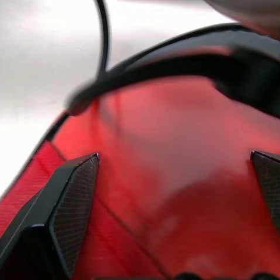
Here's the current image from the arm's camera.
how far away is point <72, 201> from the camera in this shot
7.3 cm
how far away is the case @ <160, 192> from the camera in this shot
9.3 cm
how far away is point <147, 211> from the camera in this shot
9.3 cm
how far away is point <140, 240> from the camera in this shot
8.6 cm
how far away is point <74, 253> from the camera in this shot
7.4 cm
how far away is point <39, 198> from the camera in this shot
6.8 cm
